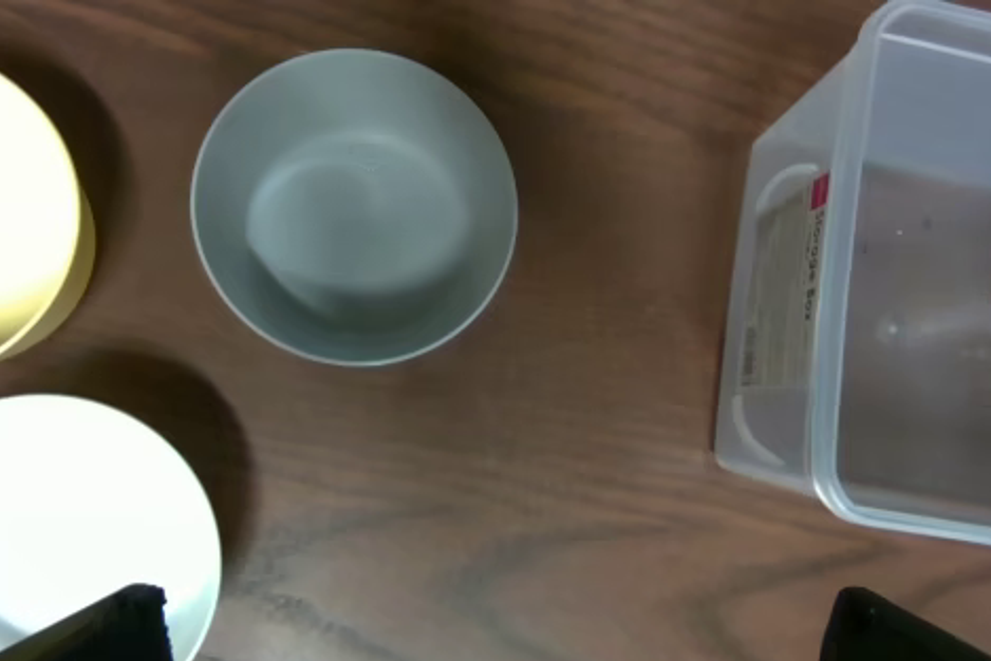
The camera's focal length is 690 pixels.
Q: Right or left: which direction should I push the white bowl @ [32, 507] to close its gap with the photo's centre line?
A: right
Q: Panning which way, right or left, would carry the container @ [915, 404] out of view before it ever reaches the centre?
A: left
